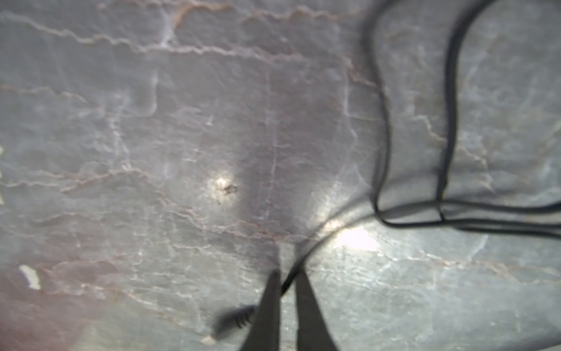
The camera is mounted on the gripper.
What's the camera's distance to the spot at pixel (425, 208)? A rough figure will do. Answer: The distance from the camera to the spot at pixel (425, 208) comes out to 78 mm.
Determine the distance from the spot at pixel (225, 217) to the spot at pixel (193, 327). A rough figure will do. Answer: The direct distance between the spot at pixel (225, 217) and the spot at pixel (193, 327) works out to 81 mm.
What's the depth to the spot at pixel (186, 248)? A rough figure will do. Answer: The camera is separated from the spot at pixel (186, 248) by 89 mm.
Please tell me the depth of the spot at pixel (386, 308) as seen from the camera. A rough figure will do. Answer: The spot at pixel (386, 308) appears at a camera distance of 104 mm.
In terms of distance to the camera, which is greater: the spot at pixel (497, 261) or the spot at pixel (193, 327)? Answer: Comparing the spot at pixel (497, 261) with the spot at pixel (193, 327), the object at greater depth is the spot at pixel (193, 327).
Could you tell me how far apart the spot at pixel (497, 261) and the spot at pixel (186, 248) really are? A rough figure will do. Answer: The straight-line distance between the spot at pixel (497, 261) and the spot at pixel (186, 248) is 140 mm.
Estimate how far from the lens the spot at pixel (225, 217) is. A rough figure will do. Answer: The distance between the lens and the spot at pixel (225, 217) is 81 mm.
